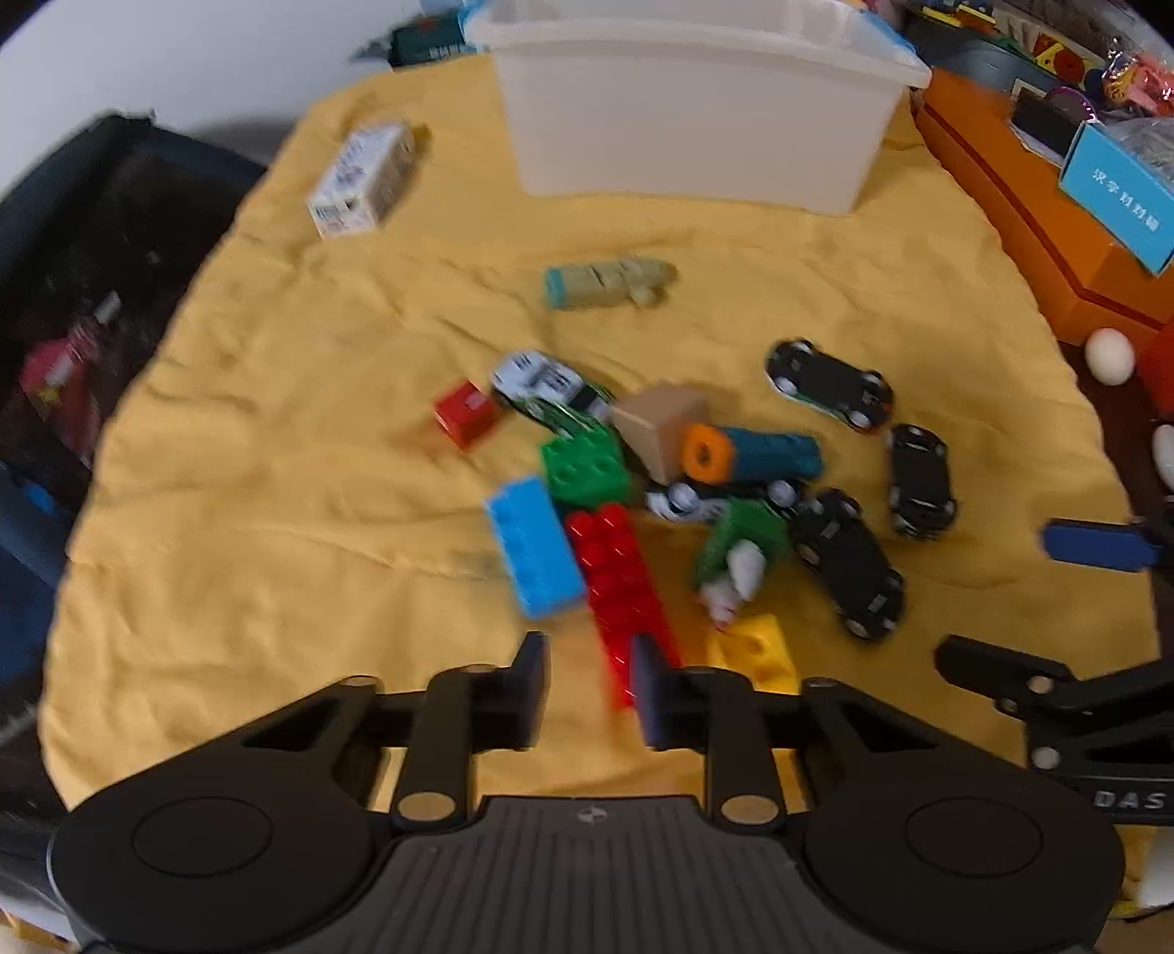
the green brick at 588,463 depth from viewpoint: 21.1cm
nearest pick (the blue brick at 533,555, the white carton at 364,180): the blue brick
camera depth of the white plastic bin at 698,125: 25.9cm
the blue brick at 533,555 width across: 2.4cm
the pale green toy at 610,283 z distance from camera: 25.7cm
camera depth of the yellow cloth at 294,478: 22.7cm
